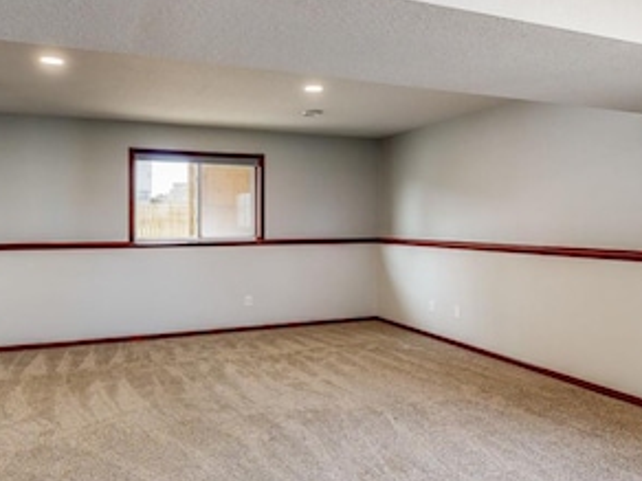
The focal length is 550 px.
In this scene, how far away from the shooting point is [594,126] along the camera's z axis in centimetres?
401

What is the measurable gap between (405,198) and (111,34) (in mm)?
4390

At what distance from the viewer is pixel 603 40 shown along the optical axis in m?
2.22

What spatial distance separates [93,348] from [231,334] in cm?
131

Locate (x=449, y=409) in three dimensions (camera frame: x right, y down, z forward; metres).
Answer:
(0.76, 1.02, 3.42)

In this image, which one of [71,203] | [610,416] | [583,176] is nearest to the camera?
[610,416]

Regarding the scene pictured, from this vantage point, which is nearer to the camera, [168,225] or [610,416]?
[610,416]

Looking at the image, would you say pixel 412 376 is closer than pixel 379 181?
Yes

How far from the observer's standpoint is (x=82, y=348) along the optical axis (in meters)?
4.81

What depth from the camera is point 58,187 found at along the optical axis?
4.94m

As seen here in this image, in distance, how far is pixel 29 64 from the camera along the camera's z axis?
126 inches

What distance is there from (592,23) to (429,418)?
2221mm

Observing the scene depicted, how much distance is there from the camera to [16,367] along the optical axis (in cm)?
413

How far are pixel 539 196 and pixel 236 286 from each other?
118 inches

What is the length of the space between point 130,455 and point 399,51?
2.28m

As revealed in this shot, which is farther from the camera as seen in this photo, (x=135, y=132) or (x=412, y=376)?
(x=135, y=132)

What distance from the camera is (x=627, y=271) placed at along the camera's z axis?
370 cm

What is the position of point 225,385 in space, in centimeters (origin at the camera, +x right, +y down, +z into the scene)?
(-68, 101, 382)

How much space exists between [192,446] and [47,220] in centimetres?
310

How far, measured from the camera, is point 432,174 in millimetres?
5599

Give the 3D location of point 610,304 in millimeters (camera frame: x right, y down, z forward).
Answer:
(1911, 417, 3804)

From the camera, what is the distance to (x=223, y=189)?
5819 mm

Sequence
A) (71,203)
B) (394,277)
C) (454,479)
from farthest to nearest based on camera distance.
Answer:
(394,277), (71,203), (454,479)
